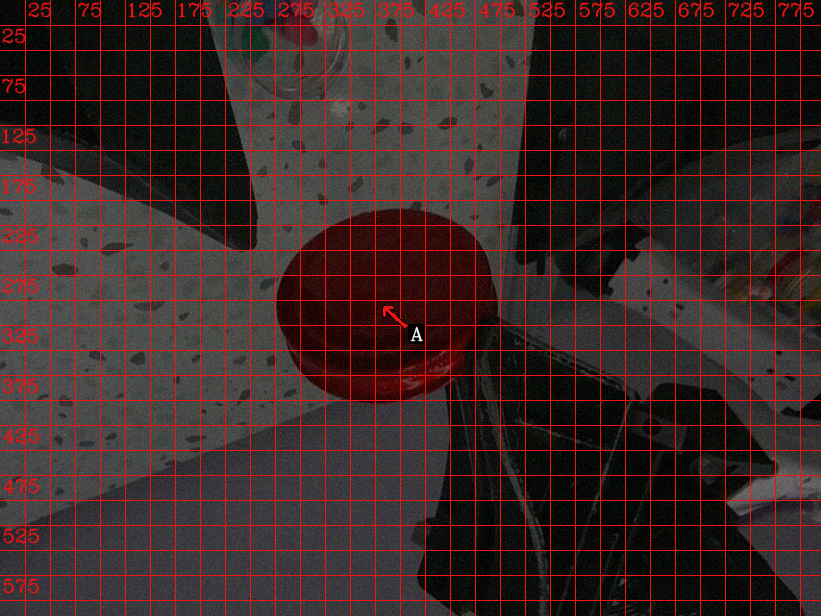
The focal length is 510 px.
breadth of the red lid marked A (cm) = 5.9
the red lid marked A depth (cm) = 13.8
